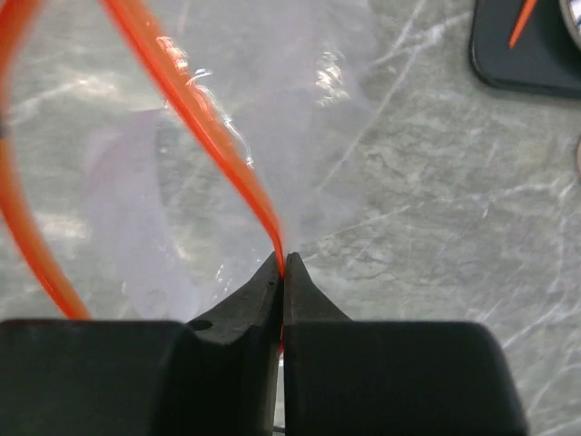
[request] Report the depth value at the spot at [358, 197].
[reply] 355 millimeters
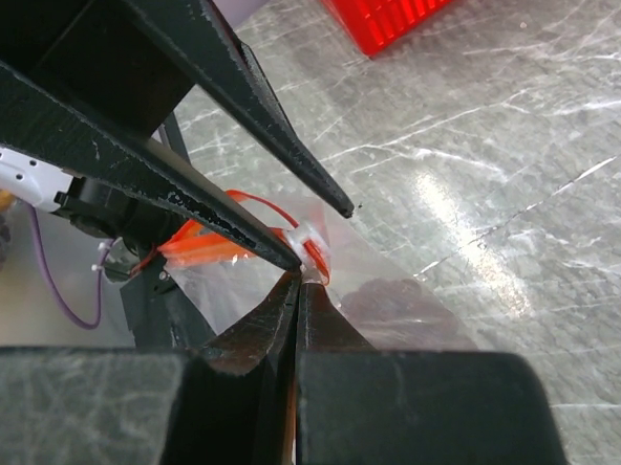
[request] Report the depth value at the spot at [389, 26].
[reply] 471 millimeters
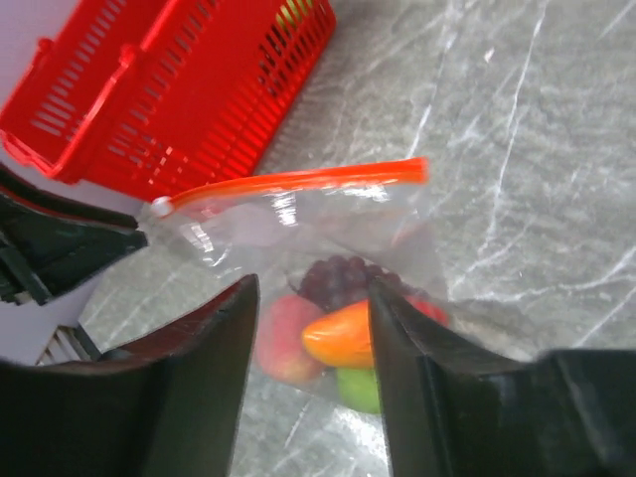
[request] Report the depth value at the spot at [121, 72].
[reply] 386 millimeters
